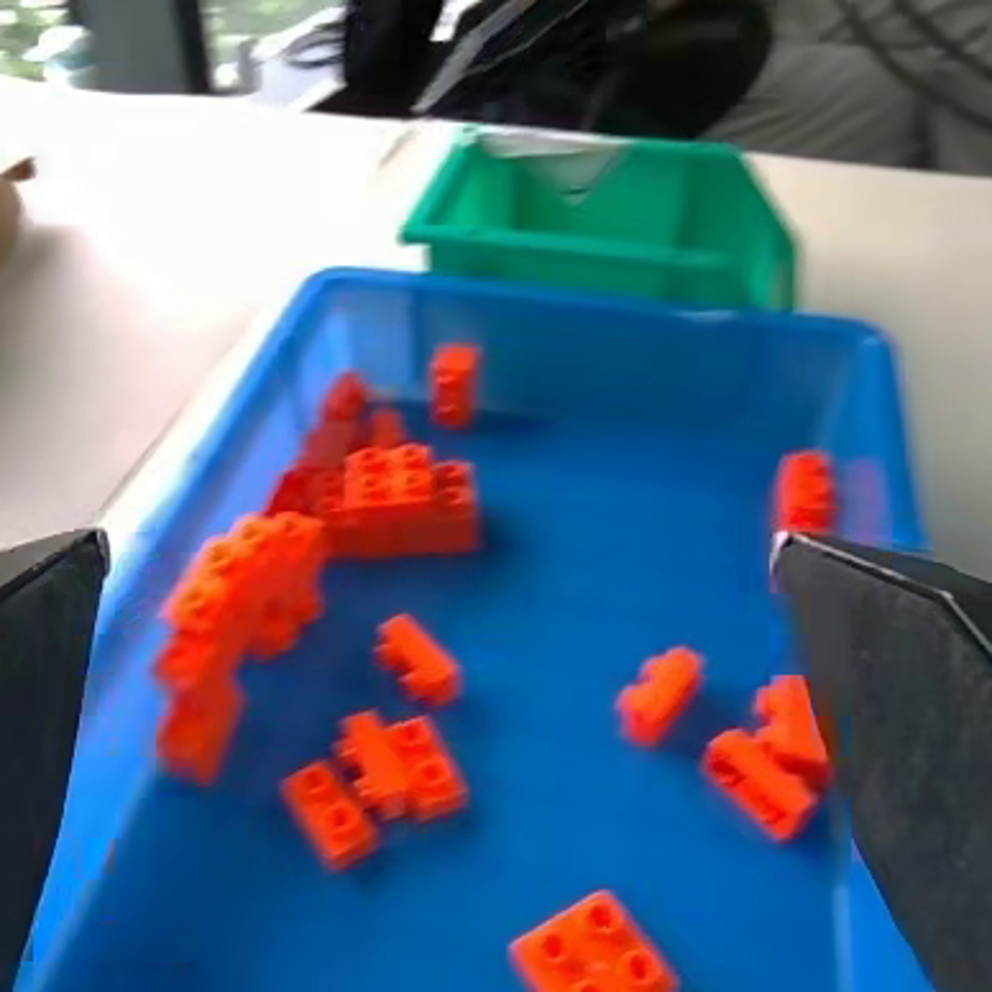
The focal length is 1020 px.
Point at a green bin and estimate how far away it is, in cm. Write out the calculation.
Position in the image: (653, 218)
Opposite edges: (420, 199), (785, 231)
Size in pixels = √((785 − 420)² + (231 − 199)²) = 366 px
Real size ≈ 16.7 cm
Depth = focal length × real size / size in pixels = 1020 × 16.7 / 366 = 46.5 cm
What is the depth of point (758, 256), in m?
0.462
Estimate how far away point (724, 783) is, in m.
0.295
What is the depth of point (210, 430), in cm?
35.4
